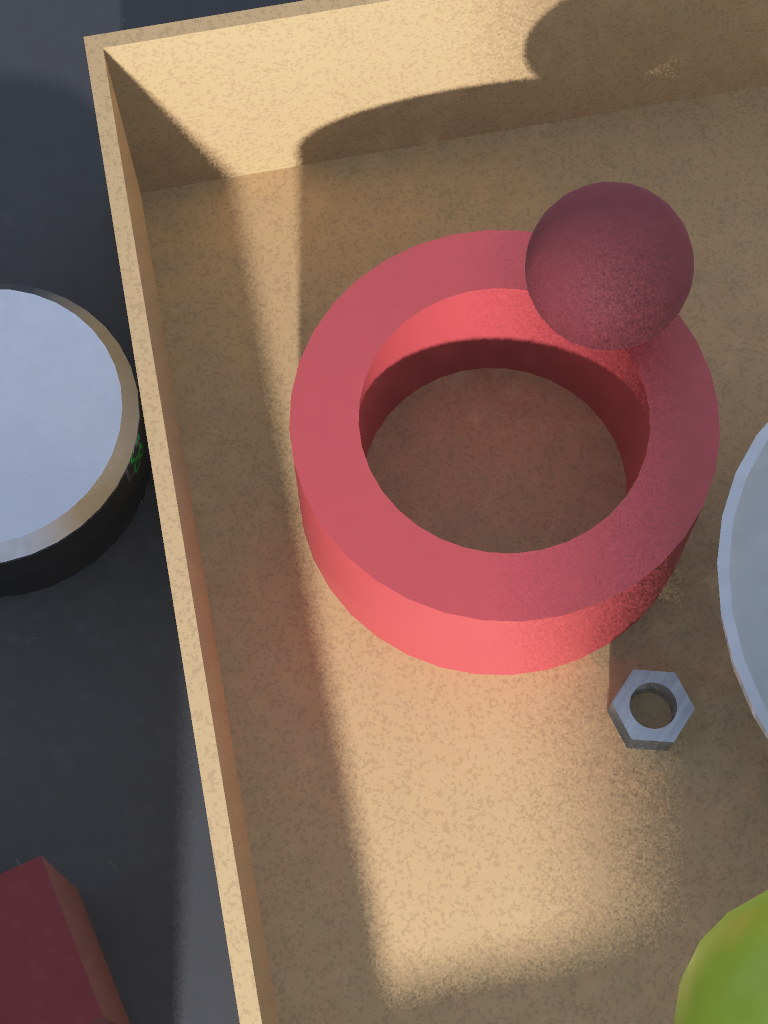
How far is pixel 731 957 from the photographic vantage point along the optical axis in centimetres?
34.0

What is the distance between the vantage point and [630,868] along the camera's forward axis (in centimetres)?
44.8

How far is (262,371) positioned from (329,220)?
55mm

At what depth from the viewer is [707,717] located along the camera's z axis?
1.519 ft

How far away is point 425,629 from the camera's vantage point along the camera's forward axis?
1.453ft

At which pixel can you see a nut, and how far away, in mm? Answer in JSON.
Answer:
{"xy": [661, 688], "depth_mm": 459}

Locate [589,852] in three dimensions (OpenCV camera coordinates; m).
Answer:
(0.054, 0.090, 0.450)

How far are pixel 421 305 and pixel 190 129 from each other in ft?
0.32

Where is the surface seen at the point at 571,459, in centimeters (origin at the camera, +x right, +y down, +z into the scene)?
(5.4, -1.5, 49.1)

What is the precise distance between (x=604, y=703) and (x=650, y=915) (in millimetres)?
58

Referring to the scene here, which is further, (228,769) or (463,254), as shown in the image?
(463,254)

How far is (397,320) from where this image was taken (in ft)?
1.49

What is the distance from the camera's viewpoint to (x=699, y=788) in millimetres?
456

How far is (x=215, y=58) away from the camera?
0.47 m

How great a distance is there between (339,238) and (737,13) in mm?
135

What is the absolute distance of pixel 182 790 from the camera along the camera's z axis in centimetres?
46.0

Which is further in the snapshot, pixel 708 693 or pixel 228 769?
pixel 708 693

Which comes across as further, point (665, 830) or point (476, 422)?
point (476, 422)
